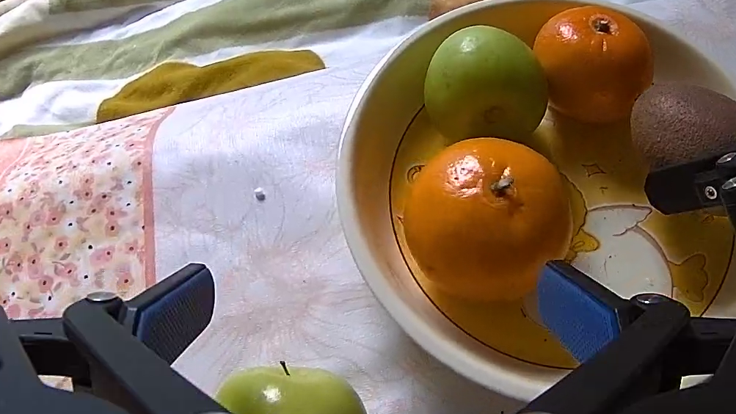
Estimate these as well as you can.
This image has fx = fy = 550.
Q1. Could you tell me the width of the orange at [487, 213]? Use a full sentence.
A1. The estimated width of the orange at [487, 213] is 6.0 cm.

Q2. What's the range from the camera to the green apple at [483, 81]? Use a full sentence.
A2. Relative to the camera, the green apple at [483, 81] sits at a depth of 21.7 cm.

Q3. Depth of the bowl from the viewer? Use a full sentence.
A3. Measured from the camera, the bowl is 21.3 cm away.

